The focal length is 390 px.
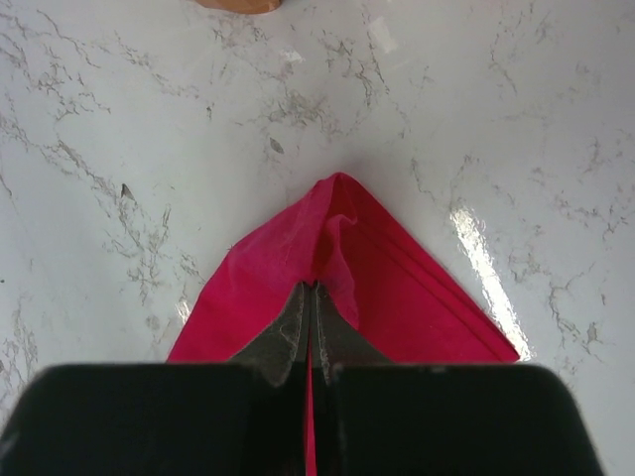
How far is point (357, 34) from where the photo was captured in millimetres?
238

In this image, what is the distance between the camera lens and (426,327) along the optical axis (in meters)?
0.253

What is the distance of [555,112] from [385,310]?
0.155 metres

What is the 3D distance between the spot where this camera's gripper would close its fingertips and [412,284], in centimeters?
12.2

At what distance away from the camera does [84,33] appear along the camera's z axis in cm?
28.8

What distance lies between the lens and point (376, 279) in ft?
0.844

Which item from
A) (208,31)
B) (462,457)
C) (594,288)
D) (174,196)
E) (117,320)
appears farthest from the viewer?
(117,320)

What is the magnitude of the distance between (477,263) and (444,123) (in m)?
0.088

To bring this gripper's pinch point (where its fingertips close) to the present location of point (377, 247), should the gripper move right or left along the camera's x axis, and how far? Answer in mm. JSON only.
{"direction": "right", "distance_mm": 42}

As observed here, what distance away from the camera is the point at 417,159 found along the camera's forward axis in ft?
0.787

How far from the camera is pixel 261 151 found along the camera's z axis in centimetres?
26.6

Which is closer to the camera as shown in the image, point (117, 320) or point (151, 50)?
point (151, 50)

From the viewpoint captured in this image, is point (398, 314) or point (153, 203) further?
point (153, 203)

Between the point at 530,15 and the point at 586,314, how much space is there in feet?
0.574

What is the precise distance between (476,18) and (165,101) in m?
0.211

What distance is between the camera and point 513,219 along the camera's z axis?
23.1cm

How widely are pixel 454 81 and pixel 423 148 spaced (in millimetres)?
42

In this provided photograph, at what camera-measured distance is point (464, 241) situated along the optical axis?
0.788 ft

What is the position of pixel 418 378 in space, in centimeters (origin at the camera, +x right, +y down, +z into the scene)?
(0.9, 1.2, 3.3)

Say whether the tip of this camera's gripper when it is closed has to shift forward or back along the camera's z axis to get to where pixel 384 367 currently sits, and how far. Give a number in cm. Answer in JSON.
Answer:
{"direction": "back", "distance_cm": 11.5}

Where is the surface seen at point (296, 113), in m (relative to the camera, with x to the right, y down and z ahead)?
(-0.013, -0.083, 0.255)

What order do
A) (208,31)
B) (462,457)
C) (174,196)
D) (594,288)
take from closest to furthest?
(462,457), (594,288), (208,31), (174,196)

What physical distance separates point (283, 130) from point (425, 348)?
17.3cm

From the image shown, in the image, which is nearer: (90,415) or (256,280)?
(90,415)

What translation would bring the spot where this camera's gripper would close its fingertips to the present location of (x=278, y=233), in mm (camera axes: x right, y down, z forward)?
(-23, -24, 112)

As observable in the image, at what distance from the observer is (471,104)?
227 millimetres

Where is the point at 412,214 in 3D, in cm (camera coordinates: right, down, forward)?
(6.1, -1.5, 24.6)
